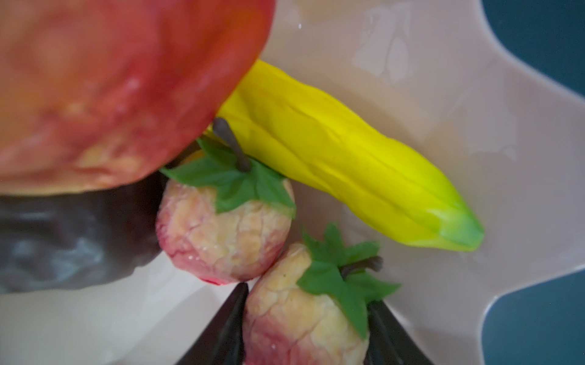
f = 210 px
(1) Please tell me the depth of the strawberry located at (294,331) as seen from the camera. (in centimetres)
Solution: 6.3 centimetres
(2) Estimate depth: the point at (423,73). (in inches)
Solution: 2.5 inches
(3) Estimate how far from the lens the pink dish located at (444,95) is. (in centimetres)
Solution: 6.4 centimetres
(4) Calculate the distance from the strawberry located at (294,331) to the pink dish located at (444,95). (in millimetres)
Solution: 83 millimetres
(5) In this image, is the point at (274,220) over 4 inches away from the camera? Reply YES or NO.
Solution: NO
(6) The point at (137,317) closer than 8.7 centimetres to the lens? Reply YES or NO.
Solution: NO
